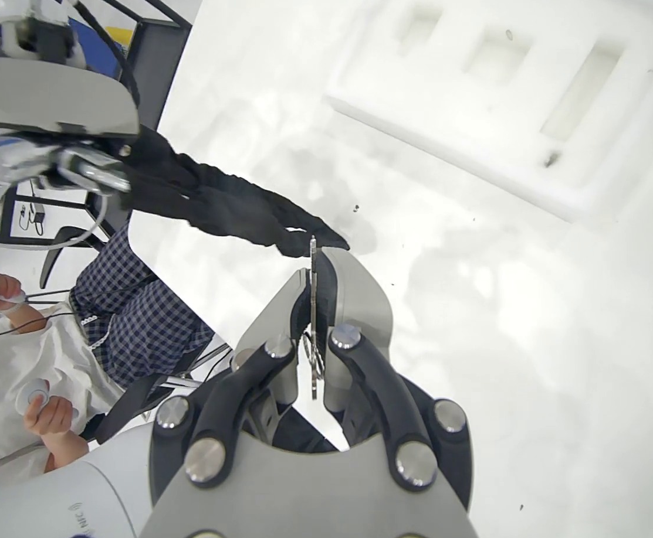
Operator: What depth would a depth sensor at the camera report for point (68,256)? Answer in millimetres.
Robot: around 2019 millimetres
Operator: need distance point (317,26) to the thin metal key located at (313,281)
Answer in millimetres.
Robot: around 438 millimetres
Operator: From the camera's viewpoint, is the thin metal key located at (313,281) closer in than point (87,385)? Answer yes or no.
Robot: yes
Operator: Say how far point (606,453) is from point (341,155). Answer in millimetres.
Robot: around 436 millimetres
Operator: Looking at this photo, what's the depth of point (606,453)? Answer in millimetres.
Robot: around 250 millimetres
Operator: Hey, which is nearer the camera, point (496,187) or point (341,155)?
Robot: point (496,187)
